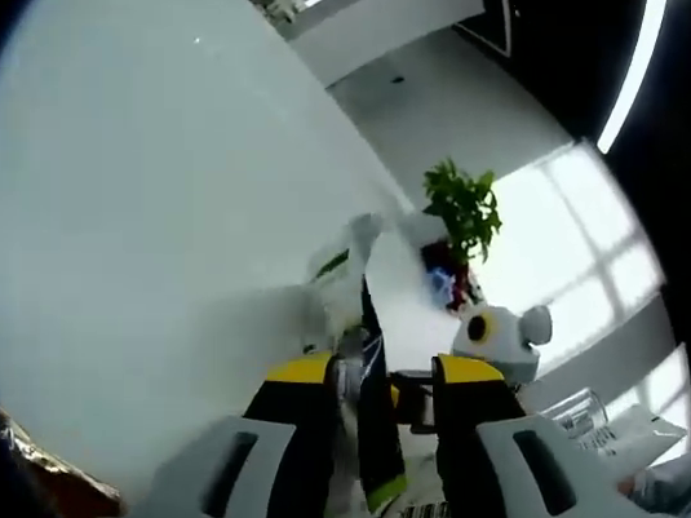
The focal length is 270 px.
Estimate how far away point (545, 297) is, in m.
1.953
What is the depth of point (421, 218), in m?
0.903
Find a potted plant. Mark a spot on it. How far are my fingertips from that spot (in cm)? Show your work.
Where the fingertips would meet: at (372, 346), depth: about 12.4 cm
Potted plant: at (463, 200), depth: about 90.2 cm
Ahead = object depth - fingertip depth = 90.2 - 12.4 = 77.8 cm
Right of the fingertips: about 29.4 cm
Down from the fingertips: about -18.9 cm
Total distance = sqrt(ahead^2 + right^2 + down^2) = sqrt(77.8^2 + 29.4^2 + (-18.9)^2) = 85.3 cm
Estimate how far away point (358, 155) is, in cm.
79.3
